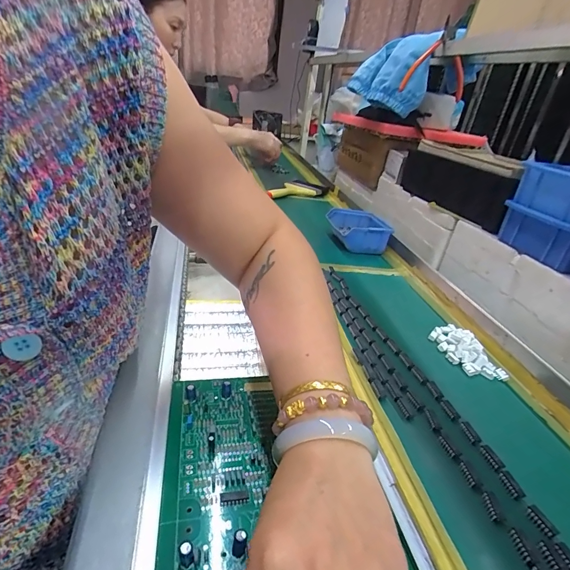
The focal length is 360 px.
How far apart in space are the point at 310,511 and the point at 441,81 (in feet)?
3.257

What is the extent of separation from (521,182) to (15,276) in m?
0.604

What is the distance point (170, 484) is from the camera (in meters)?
0.249

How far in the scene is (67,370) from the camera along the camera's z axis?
0.210 m

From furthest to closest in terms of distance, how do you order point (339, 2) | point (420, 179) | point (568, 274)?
point (339, 2), point (420, 179), point (568, 274)

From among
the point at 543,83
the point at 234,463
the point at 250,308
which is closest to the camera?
the point at 234,463

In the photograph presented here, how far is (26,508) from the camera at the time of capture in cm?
20.6

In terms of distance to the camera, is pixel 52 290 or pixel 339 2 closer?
pixel 52 290

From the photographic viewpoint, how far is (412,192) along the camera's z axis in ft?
2.506

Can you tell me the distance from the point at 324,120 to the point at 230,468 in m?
1.664

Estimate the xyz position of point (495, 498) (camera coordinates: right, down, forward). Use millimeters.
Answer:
(145, 147, 249)

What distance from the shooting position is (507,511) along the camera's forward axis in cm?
24.3

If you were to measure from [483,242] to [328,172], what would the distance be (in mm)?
742

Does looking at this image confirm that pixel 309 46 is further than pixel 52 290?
Yes

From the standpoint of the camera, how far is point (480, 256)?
58.4cm

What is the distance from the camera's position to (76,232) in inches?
8.23

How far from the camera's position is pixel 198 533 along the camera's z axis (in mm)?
225

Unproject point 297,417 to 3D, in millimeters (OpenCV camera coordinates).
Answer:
(8, 80, 216)

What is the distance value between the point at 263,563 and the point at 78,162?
22.2 cm

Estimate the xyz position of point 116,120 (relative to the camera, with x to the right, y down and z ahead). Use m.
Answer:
(-0.107, -0.104, 0.229)

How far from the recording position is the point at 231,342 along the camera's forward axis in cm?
54.0

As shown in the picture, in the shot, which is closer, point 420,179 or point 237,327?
point 237,327

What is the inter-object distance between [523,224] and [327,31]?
1175mm
